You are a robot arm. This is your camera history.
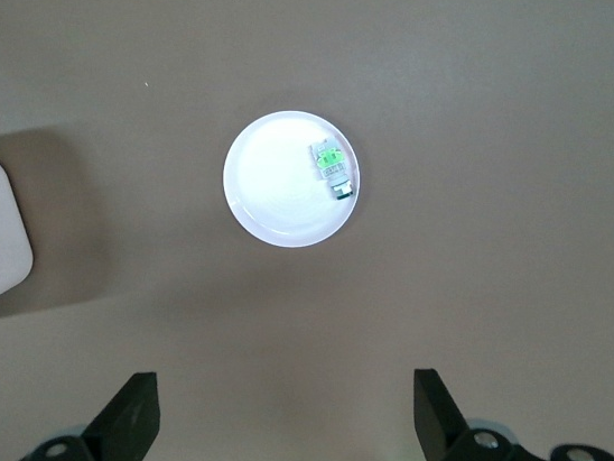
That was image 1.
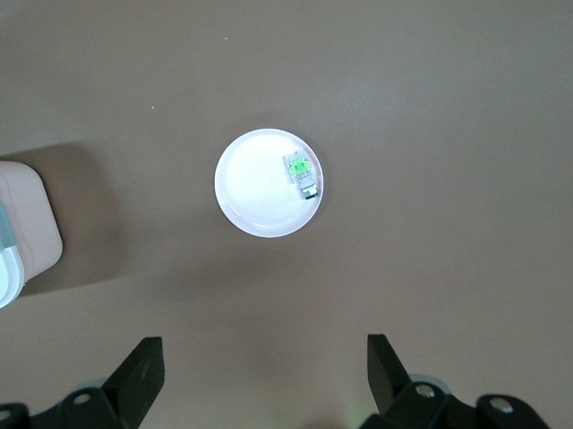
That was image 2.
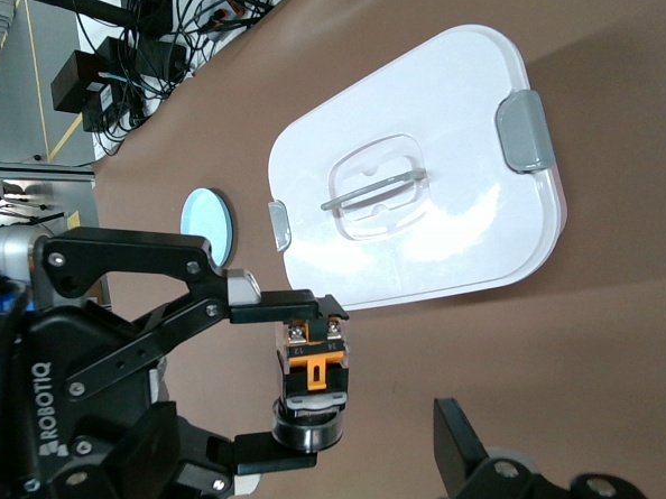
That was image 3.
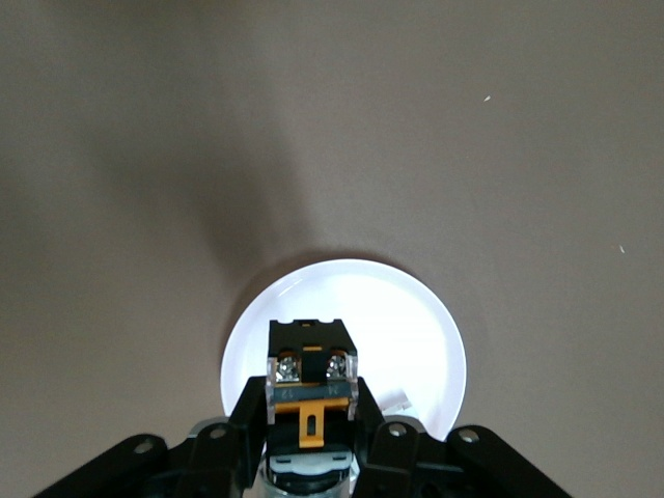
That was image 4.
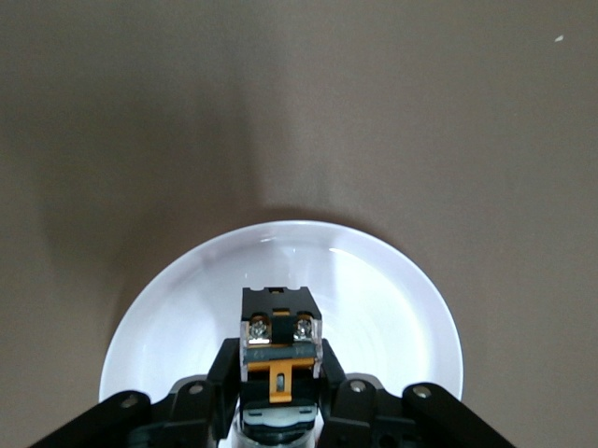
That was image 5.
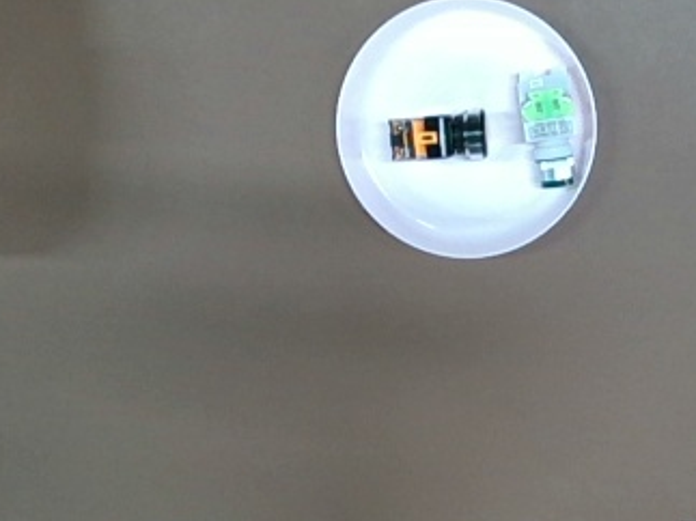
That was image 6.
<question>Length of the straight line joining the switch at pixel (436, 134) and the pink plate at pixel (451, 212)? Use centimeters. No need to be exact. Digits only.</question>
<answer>7</answer>
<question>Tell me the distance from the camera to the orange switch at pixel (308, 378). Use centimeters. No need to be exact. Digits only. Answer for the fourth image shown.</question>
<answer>13</answer>
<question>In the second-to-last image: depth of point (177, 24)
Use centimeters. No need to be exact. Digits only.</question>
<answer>16</answer>
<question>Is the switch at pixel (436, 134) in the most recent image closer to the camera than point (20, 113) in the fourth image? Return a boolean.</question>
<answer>false</answer>
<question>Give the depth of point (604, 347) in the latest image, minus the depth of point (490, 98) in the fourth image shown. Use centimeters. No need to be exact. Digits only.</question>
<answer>31</answer>
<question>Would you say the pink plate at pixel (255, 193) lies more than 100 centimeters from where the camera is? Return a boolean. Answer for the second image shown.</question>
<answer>false</answer>
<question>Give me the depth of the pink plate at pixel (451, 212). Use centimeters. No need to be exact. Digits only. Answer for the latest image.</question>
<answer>61</answer>
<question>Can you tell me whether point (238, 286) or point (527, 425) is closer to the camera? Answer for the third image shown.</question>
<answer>point (238, 286)</answer>
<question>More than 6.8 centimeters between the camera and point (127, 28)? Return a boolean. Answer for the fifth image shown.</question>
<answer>true</answer>
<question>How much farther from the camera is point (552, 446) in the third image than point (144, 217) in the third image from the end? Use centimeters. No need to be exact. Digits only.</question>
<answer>21</answer>
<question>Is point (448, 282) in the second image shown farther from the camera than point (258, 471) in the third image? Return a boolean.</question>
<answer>true</answer>
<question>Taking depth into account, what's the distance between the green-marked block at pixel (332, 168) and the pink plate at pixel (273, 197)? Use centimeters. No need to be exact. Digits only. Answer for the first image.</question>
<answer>9</answer>
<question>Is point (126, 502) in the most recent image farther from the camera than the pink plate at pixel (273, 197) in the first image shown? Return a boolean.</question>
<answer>true</answer>
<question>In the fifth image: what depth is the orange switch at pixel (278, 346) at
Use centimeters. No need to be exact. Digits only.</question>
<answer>12</answer>
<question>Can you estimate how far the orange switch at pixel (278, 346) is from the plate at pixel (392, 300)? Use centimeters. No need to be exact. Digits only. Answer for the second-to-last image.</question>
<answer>9</answer>
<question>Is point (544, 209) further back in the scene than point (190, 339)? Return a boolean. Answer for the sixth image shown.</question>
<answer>false</answer>
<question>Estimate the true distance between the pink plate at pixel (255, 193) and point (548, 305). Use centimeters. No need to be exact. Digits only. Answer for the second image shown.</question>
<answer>57</answer>
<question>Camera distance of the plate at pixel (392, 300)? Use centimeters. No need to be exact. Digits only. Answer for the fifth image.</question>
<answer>19</answer>
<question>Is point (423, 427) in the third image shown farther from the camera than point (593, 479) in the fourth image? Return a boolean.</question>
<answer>true</answer>
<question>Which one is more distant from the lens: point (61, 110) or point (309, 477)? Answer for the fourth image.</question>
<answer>point (61, 110)</answer>
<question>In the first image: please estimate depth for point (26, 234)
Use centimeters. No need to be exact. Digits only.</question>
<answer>62</answer>
